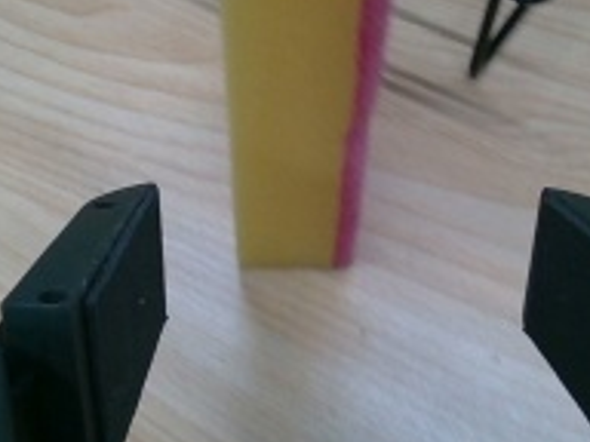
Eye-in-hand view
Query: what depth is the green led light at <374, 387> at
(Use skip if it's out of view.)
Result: skip
Query: Point to an upright yellow-and-pink sponge, then give the depth in cm. (Use skip if it's out of view.)
Result: <302, 41>, 12.0 cm
Query: How far does the camera sit from the surface at <16, 277>?
Result: Roughly 17.8 cm.
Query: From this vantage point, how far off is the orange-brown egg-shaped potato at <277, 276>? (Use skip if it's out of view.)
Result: skip
